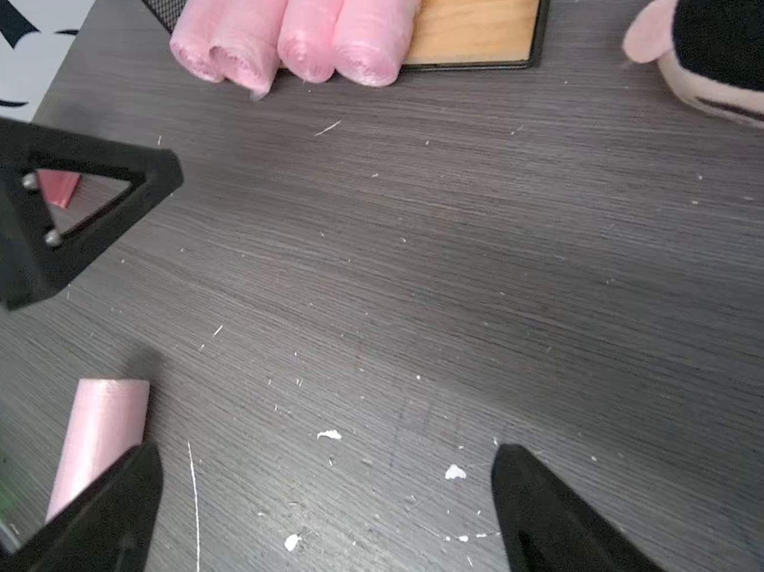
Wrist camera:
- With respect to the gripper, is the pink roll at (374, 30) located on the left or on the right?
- Pretty sure it's right.
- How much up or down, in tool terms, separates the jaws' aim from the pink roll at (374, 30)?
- Just 92 millimeters up.
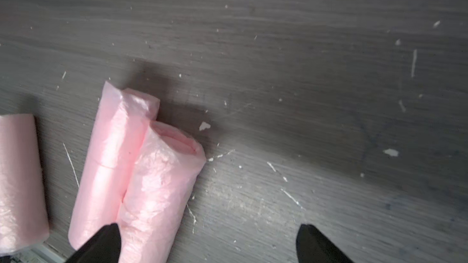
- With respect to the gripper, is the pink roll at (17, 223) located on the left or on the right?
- Pretty sure it's left.
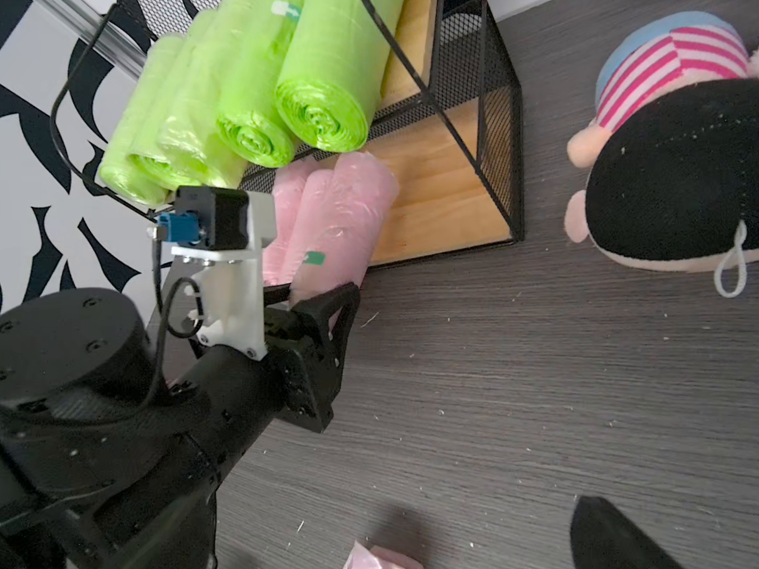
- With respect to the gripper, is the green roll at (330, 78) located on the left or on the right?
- Pretty sure it's left.
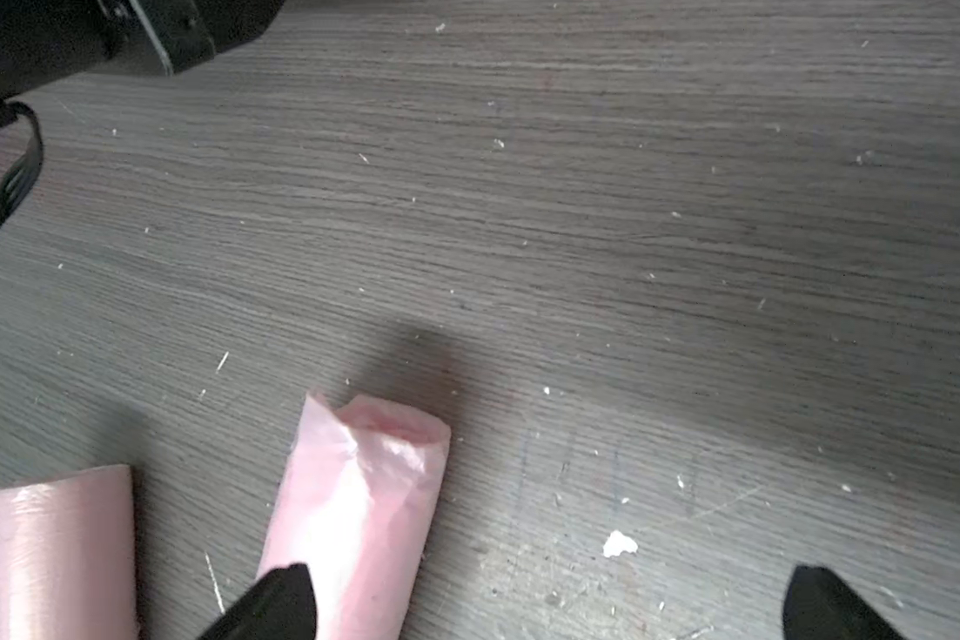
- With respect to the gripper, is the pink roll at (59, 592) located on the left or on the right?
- Pretty sure it's left.
